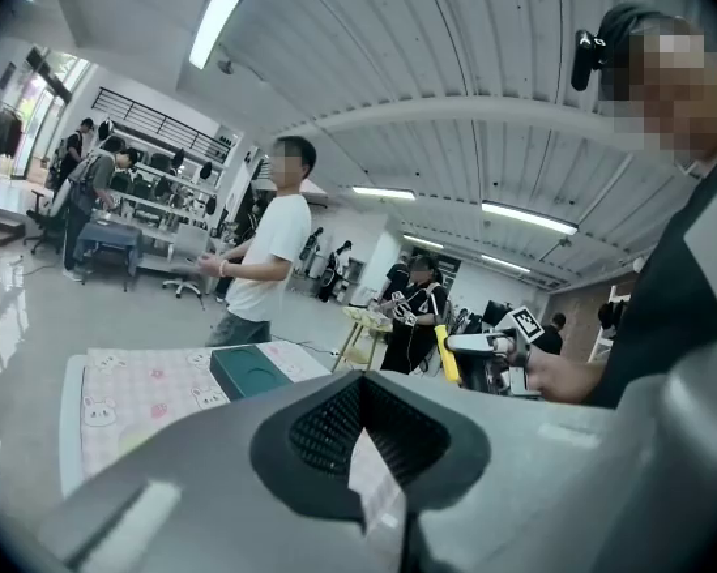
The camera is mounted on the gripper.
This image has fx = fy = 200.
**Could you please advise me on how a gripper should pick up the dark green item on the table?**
It would be best to grip it gently by its opposite sides and lift it slowly, keeping it level.

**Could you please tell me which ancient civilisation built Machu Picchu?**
Machu Picchu was built by the Inca civilisation in the fifteenth century.

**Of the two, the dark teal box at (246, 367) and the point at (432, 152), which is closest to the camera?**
dark teal box at (246, 367)

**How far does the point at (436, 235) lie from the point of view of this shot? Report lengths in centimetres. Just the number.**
469

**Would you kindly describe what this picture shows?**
It shows a wide-angle view from a gripper in a bright workshop-like room, with a dark green box-like item on a pink rabbit-patterned table covering, a man in a white T-shirt walking by, a person in dark clothing close by on the right, and several other people in the background.

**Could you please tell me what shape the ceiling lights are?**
The ceiling lights are long, narrow rectangles.

